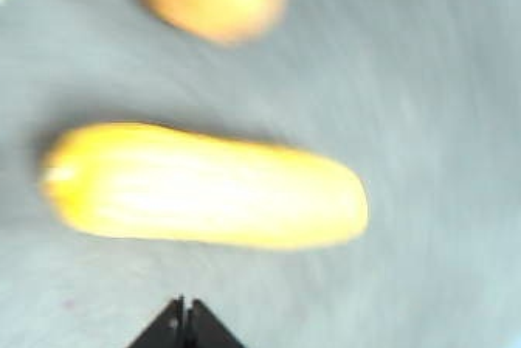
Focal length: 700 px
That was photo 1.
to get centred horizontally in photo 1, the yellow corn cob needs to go right.
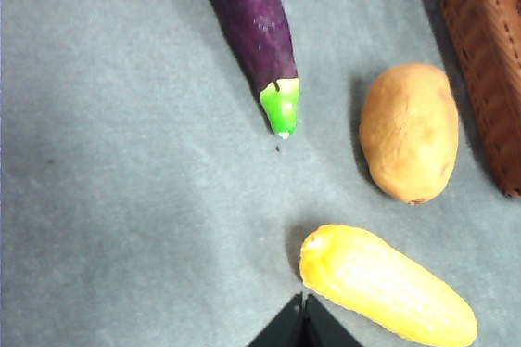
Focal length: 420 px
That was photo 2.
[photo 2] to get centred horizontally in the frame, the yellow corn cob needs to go left.
